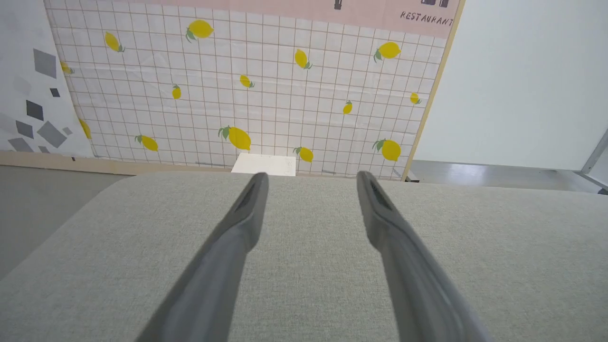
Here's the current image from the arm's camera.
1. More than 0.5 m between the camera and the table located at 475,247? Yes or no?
No.
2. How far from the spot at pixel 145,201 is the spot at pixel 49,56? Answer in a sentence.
Going straight from the spot at pixel 49,56 to the spot at pixel 145,201 covers 0.82 m.
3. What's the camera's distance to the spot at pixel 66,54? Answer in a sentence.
In camera coordinates, the spot at pixel 66,54 has a depth of 0.72 m.
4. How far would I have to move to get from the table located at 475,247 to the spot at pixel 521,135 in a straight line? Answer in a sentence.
distance from the table located at 475,247 to the spot at pixel 521,135 is roughly 1.25 m
